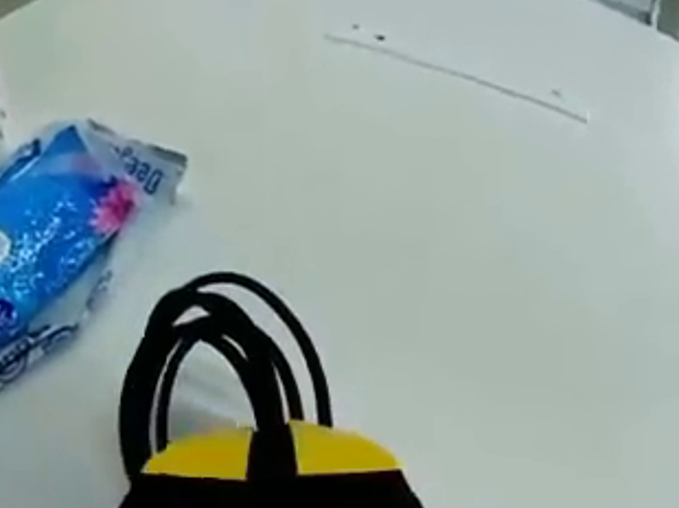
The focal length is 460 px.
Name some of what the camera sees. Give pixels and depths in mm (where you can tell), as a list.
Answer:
- packet (29, 244): 210 mm
- black cable (226, 353)
- thin white strip (456, 68): 439 mm

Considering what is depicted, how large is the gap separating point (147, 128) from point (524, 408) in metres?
0.316

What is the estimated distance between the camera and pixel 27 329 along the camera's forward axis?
0.643ft

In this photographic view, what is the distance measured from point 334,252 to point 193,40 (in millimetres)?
304

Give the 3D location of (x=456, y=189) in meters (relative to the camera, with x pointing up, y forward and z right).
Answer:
(0.044, 0.316, 0.083)

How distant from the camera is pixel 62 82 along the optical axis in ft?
1.172

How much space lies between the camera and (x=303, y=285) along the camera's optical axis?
24.9cm

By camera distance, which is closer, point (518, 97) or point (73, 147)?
point (73, 147)

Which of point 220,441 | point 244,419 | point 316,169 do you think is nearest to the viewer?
point 220,441

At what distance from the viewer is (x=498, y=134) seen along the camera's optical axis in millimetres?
369

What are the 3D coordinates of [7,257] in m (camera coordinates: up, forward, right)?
(-0.005, 0.200, -0.174)

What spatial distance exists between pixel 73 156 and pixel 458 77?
0.357 metres

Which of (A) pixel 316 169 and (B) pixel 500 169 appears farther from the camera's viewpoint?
(B) pixel 500 169

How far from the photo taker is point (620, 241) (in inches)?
12.03

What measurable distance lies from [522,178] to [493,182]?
0.029 meters

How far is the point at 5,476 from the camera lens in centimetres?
15.4

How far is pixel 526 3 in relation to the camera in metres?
0.653

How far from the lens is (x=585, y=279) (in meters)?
0.278
